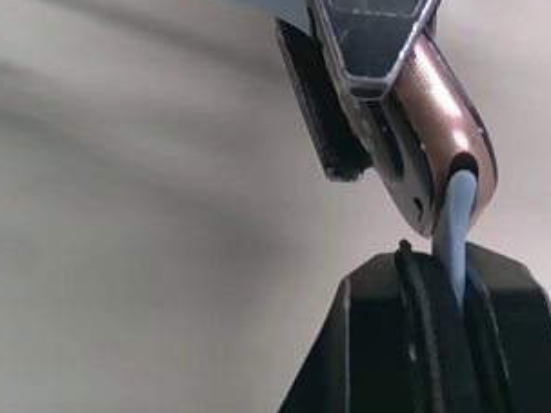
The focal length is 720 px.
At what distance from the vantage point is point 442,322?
70 millimetres

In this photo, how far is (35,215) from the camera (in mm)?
142

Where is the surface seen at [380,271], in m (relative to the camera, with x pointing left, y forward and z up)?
(-0.012, 0.080, -0.007)

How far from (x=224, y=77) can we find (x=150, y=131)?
0.078 ft

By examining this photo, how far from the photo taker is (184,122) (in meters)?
0.160

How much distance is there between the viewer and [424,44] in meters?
0.079

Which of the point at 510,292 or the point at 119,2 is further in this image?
the point at 119,2

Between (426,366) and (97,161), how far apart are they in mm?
100

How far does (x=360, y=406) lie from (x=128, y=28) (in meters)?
0.121

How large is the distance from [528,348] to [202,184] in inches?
3.96

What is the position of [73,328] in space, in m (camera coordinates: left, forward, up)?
(0.038, 0.138, -0.023)

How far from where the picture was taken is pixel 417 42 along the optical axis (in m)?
0.079

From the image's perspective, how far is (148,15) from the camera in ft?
0.541

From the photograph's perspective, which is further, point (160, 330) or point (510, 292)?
point (160, 330)

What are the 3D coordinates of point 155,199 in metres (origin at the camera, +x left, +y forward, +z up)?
(0.025, 0.152, 0.002)

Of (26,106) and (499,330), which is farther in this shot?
(26,106)

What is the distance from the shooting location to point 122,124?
154 mm

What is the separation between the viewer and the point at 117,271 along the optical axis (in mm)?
145

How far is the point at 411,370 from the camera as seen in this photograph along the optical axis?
0.219 feet

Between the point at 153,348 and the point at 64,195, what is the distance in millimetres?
35
